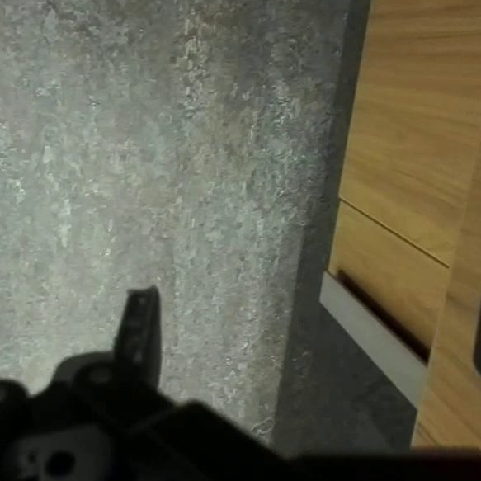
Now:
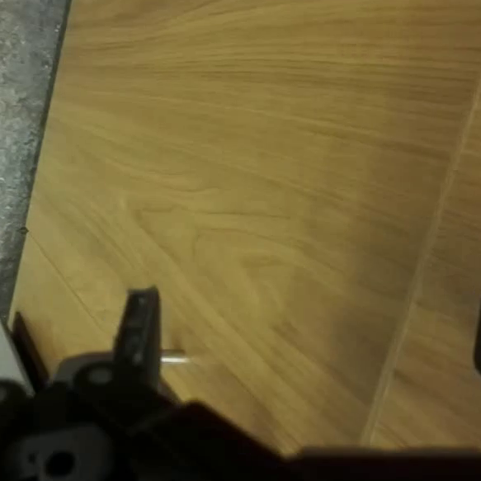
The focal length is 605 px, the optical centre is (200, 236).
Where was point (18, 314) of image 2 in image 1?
[341, 272]
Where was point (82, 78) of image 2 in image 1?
[402, 64]
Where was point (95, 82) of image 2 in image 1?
[423, 68]
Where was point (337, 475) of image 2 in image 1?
on the gripper
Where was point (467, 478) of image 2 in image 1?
on the gripper
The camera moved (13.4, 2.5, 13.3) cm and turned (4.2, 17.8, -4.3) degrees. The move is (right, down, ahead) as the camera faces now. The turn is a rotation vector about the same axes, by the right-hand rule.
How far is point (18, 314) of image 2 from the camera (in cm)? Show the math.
In image 1: (341, 272)
Lens distortion: small
With the camera's turn undone = (341, 272) rotated by (-4.2, -17.8, 4.3) degrees = (146, 319)
Parallax in x = 146 - 18 = 128 px
Pixels from centre = 146 - 200 = -54 px
Depth = (focal length * move right - pixels from centre * move ahead) / parallax = (605 * 13.4 - (-54) * 13.3) / 128 = (8107 - (-718.2)) / 128 = 8825.2 / 128 = 68.9 cm
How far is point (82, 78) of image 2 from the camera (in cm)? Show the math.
In image 1: (402, 64)
Lens distortion: small
With the camera's turn undone = (402, 64) rotated by (-4.2, -17.8, 4.3) degrees = (215, 127)
Parallax in x = 215 - 82 = 133 px
Pixels from centre = 215 - 200 = 15 px
Depth = (focal length * move right - pixels from centre * move ahead) / parallax = (605 * 13.4 - 15 * 13.3) / 133 = (8107 - 199.5) / 133 = 7907.5 / 133 = 59.5 cm
